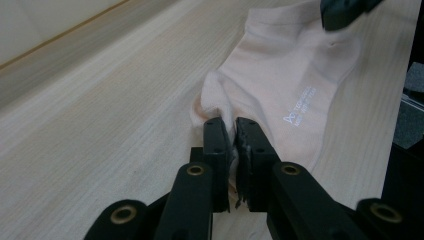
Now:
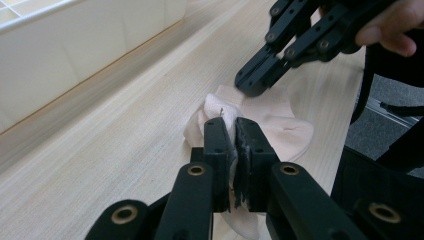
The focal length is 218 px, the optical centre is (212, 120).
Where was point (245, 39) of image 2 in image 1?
out of view
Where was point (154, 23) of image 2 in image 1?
out of view
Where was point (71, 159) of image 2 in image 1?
[24, 141]
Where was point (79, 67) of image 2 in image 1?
[38, 17]
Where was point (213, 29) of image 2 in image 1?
out of view
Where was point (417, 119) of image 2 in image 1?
out of view
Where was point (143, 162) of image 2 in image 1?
[124, 146]
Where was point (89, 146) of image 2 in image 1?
[51, 124]
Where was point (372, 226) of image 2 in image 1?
on the gripper
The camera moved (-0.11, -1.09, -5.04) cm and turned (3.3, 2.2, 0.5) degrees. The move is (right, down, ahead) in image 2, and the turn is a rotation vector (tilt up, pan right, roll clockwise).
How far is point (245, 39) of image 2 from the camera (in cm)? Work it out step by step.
Same point in image 1: out of view, so can't triangulate
Depth by eye ≈ 28.4 cm
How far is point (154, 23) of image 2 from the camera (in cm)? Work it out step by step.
Same point in image 1: out of view, so can't triangulate
Depth by eye ≈ 23.5 cm
